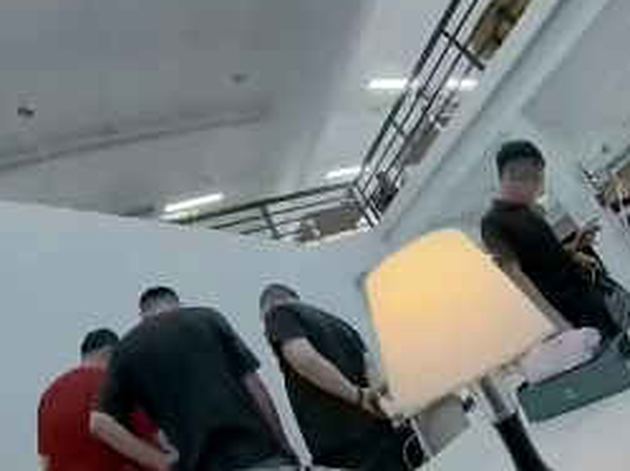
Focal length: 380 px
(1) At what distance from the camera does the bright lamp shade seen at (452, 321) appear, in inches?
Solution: Approximately 15.0 inches.
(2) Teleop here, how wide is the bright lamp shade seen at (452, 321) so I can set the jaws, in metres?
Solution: 0.162 metres or so.
